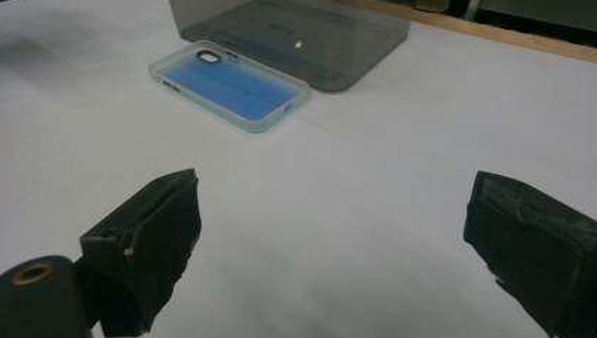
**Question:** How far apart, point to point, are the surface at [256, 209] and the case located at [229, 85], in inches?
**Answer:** That's roughly 5.7 in.

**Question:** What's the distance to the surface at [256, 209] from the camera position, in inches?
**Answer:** Looks like 7.5 in.

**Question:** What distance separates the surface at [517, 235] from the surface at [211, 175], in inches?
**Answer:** I get 7.0 in.

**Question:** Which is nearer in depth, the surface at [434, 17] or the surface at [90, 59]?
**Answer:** The surface at [90, 59], it seems.

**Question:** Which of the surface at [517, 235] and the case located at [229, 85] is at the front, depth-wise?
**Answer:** Should be the surface at [517, 235].

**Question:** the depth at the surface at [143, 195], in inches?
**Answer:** Roughly 2.9 in from the viewpoint.

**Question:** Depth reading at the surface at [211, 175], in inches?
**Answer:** That's 8.2 in.

